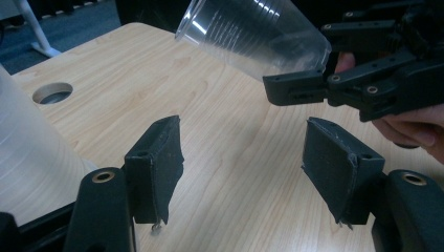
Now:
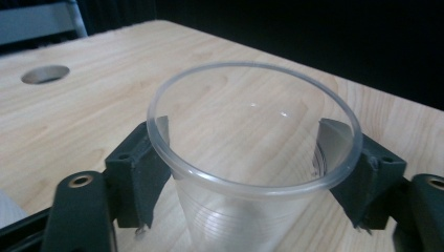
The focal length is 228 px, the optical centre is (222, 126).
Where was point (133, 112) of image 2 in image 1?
[141, 121]
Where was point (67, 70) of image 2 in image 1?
[69, 87]
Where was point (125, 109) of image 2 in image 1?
[134, 119]
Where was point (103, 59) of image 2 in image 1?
[97, 72]
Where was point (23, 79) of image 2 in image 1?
[33, 99]
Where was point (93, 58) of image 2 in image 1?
[88, 71]
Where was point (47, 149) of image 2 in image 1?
[87, 159]
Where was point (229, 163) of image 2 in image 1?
[221, 153]
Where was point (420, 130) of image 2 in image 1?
[344, 113]
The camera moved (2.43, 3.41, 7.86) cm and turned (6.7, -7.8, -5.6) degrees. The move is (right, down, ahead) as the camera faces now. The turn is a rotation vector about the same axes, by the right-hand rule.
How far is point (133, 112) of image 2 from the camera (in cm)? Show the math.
In image 1: (141, 121)
Lens distortion: small
Without the rotation = (141, 121) rotated by (-6.7, 7.8, 5.6) degrees = (174, 141)
Shift in x = 174 − 133 = 41 px
Pixels from centre = 174 − 222 = -48 px
Depth = (focal length × move right − pixels from centre × move ahead) ÷ shift = (228 × 2.43 − (-48) × 7.86) ÷ 41 = (554.04 − (-377.28)) ÷ 41 = 931.32 ÷ 41 = 22.7 cm
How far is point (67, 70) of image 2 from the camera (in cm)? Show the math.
In image 1: (69, 87)
Lens distortion: small
Without the rotation = (69, 87) rotated by (-6.7, 7.8, 5.6) degrees = (115, 104)
Shift in x = 115 − 67 = 48 px
Pixels from centre = 115 − 222 = -107 px
Depth = (focal length × move right − pixels from centre × move ahead) ÷ shift = (228 × 2.43 − (-107) × 7.86) ÷ 48 = (554.04 − (-841.02)) ÷ 48 = 1395.06 ÷ 48 = 29.1 cm
